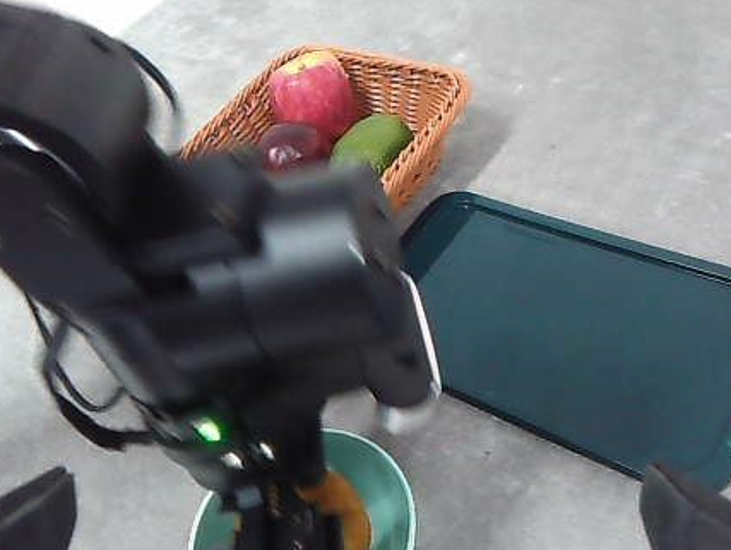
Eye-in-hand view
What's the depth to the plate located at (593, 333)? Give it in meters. It's 0.492 meters away.
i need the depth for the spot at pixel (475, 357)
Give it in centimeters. Depth: 49.8 centimeters.
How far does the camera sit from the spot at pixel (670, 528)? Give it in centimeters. The depth is 11.1 centimeters.
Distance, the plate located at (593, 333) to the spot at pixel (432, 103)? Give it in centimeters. It comes to 23.7 centimeters.
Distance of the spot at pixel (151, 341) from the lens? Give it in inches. Looks like 9.9 inches.
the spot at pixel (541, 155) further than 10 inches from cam yes
